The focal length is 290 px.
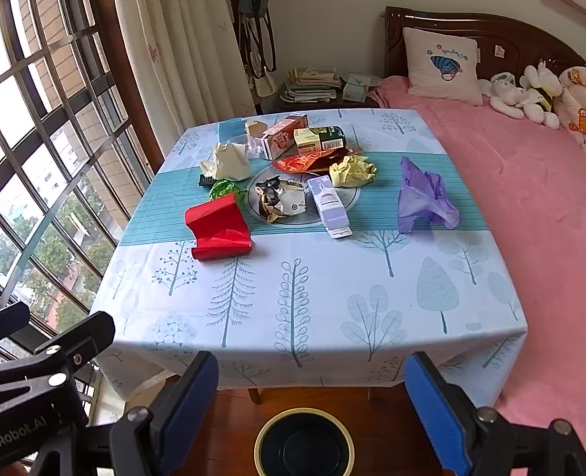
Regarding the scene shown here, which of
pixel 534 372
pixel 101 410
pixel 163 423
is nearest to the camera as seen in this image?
pixel 163 423

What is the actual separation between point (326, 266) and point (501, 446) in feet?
1.114

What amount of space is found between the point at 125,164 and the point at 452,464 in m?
1.073

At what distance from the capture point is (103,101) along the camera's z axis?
71.3 centimetres

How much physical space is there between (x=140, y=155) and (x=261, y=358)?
3.007ft

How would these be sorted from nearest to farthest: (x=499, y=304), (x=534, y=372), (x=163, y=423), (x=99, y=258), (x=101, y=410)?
1. (x=163, y=423)
2. (x=499, y=304)
3. (x=534, y=372)
4. (x=101, y=410)
5. (x=99, y=258)

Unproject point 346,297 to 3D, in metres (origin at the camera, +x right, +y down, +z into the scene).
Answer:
(0.067, 0.073, 0.353)

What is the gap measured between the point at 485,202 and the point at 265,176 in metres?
0.550

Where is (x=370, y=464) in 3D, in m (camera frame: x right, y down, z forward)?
(0.231, 0.686, 0.666)

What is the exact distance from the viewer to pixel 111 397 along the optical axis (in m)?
0.613

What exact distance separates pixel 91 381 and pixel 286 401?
637 millimetres

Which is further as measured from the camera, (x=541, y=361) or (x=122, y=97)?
(x=122, y=97)

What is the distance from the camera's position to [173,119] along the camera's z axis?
814 millimetres

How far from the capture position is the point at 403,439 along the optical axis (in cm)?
70.2

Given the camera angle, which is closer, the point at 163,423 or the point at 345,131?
the point at 163,423

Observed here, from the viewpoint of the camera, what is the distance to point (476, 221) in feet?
1.348

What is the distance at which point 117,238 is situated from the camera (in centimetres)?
84.0

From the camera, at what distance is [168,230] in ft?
1.608

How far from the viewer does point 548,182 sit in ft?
2.225

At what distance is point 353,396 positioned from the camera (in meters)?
0.829

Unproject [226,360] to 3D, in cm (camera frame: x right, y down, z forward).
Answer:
(-8.7, 15.3, 34.0)

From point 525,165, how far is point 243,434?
1328 mm

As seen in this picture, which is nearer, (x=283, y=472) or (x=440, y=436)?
(x=440, y=436)
